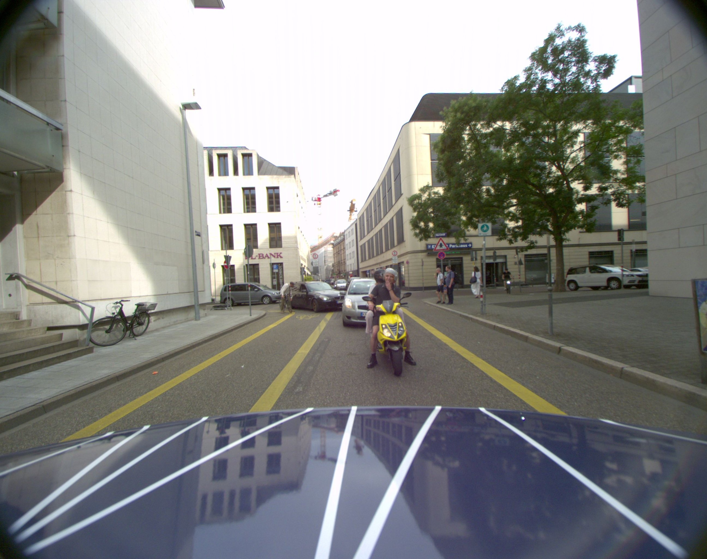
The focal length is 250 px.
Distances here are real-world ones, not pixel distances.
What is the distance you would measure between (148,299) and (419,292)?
20.5 m

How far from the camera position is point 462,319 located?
354 inches

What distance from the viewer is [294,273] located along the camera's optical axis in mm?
25348

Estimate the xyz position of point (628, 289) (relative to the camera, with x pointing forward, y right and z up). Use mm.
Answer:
(15224, 16790, -464)

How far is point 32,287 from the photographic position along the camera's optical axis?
5531 mm

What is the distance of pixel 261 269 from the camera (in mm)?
25106

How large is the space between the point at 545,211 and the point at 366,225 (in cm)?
4029

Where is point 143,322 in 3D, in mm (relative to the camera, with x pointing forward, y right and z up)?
(7101, -6039, -1143)

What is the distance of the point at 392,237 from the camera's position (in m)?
34.8

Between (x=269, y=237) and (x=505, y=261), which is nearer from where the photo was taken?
(x=269, y=237)

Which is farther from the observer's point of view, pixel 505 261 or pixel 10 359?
pixel 505 261

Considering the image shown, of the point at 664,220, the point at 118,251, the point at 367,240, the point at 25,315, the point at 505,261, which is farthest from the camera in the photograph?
the point at 367,240

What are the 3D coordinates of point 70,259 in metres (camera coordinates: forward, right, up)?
(5.59, -6.41, 0.52)

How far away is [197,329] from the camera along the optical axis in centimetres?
878

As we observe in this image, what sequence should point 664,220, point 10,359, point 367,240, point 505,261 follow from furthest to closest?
point 367,240
point 505,261
point 664,220
point 10,359

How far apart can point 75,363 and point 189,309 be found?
494 centimetres

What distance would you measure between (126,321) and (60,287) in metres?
1.65

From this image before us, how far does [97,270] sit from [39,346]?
1.97 m

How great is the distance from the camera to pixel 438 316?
999 cm

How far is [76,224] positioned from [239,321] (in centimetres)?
585

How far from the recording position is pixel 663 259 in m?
8.85

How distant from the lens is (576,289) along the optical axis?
16.8 m

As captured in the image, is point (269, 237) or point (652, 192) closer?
point (652, 192)
